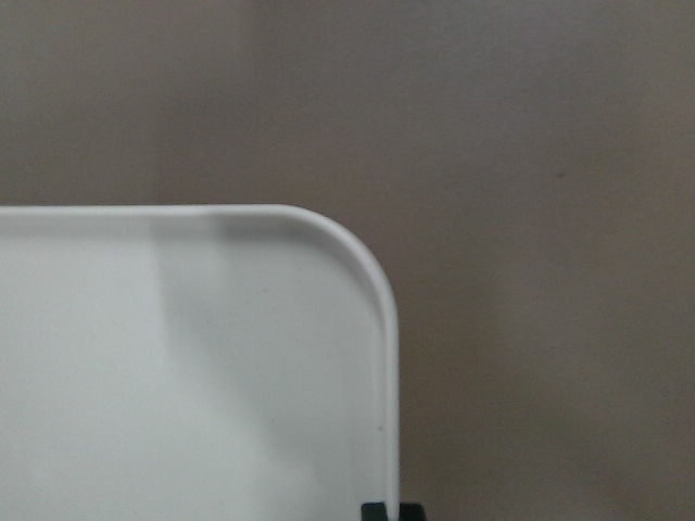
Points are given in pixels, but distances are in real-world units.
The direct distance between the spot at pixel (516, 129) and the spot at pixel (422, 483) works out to 215mm.
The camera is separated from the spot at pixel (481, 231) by 287mm.
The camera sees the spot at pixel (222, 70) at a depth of 316mm.
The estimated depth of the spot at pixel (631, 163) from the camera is 268mm.
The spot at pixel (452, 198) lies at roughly 290mm from the camera.
